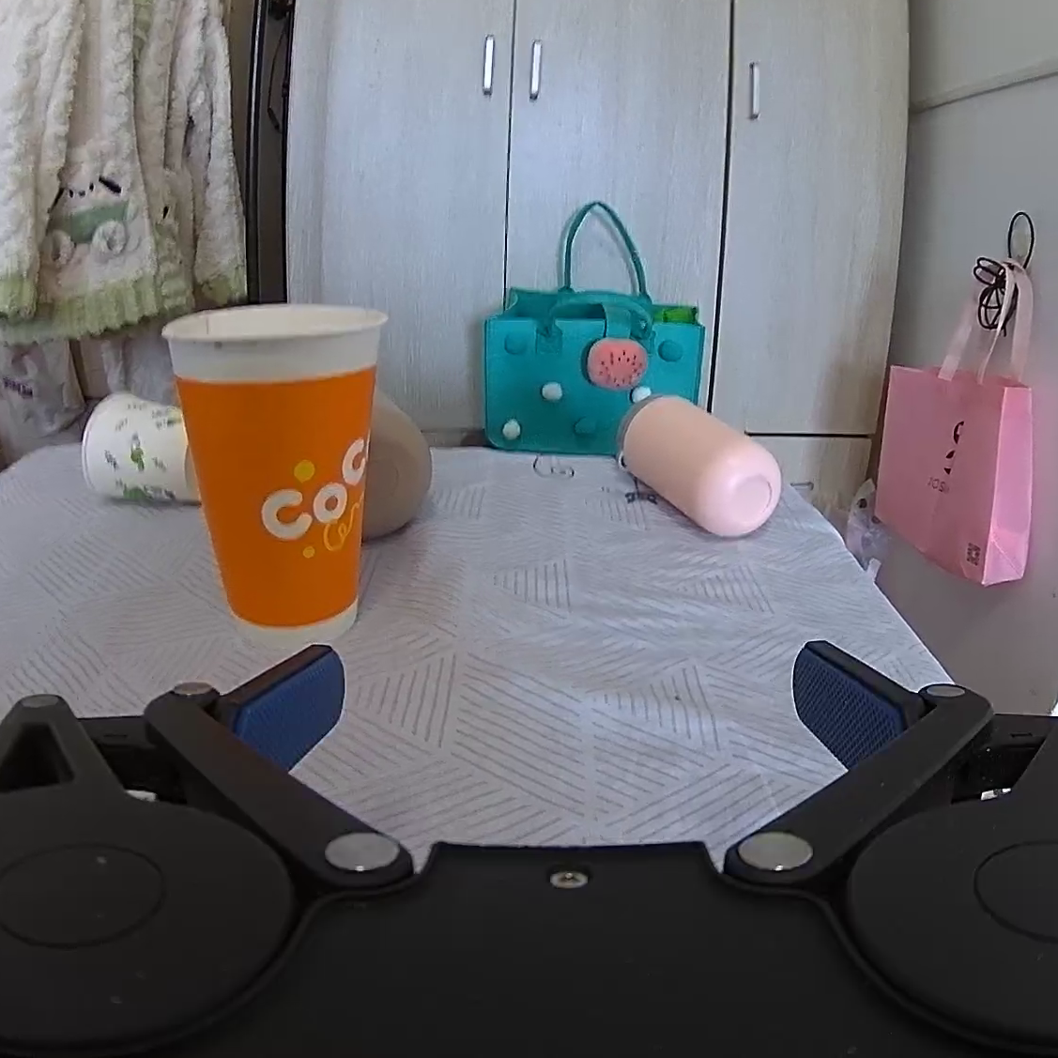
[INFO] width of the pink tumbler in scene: 58 mm
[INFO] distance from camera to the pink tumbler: 388 mm
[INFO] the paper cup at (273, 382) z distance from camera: 229 mm
